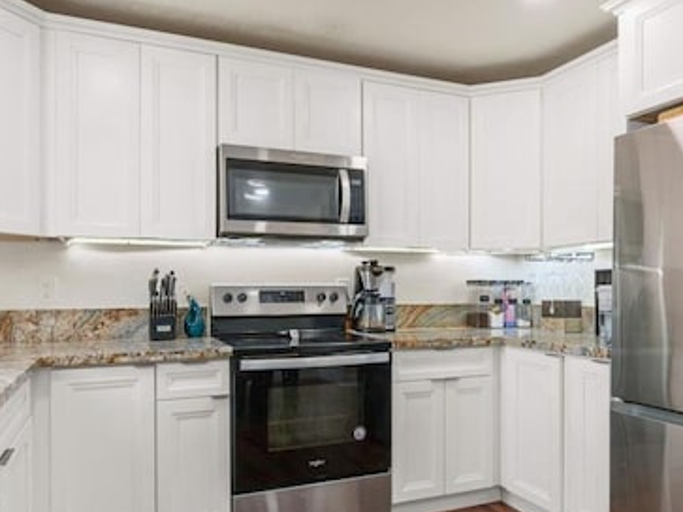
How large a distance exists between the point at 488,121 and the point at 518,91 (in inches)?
9.1

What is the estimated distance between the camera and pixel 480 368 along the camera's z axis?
314 cm

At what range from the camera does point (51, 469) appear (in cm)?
237

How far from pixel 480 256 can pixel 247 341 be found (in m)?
1.71

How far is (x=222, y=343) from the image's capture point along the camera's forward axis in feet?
9.15

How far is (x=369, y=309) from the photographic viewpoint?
3247 millimetres

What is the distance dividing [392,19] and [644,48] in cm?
115

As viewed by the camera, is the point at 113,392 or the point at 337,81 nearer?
the point at 113,392

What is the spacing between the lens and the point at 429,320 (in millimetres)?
3702

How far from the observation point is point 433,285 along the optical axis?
373 cm

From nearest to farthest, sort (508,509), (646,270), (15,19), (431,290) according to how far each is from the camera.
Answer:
(646,270) < (15,19) < (508,509) < (431,290)

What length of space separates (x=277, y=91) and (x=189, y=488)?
1.96m

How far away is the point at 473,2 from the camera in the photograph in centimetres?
270

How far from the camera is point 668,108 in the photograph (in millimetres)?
2286

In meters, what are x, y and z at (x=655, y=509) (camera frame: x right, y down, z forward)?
(1.14, 0.92, 2.08)

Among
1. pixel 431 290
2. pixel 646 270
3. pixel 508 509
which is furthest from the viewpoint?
pixel 431 290

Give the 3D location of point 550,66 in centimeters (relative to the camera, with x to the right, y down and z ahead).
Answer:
(125, -112, 352)

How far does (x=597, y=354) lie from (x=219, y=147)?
199cm

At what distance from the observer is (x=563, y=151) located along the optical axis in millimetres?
3116

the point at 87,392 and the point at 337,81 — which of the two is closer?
the point at 87,392

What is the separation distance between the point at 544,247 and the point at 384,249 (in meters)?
0.89

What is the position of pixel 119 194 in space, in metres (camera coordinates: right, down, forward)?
(-1.03, -0.28, 2.78)

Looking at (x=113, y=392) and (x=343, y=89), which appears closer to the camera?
(x=113, y=392)
